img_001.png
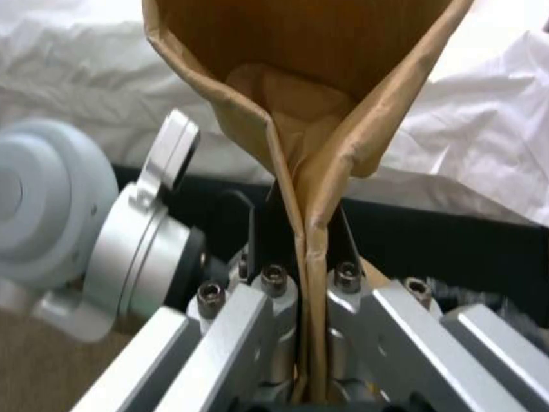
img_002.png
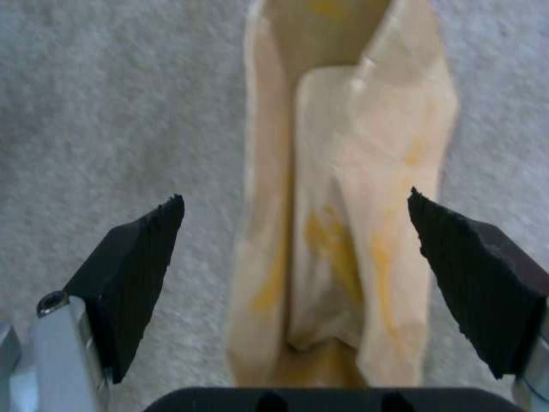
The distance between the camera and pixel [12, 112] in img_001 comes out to 551 mm.
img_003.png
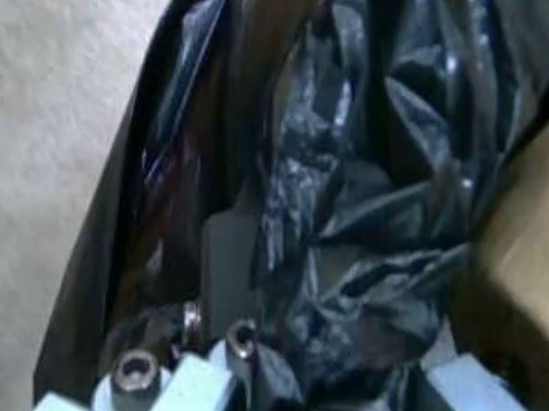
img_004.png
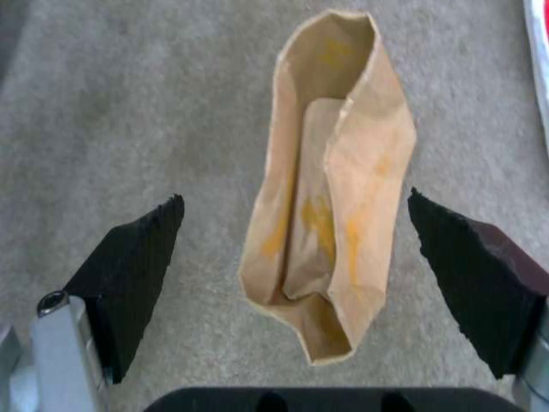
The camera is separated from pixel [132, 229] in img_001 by 229 mm.
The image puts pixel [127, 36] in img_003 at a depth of 560 mm.
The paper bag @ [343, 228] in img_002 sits 160 mm from the camera.
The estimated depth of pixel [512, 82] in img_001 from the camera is 450 mm.
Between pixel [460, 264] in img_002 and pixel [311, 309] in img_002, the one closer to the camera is pixel [460, 264] in img_002.
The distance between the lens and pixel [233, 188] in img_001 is 570 mm.
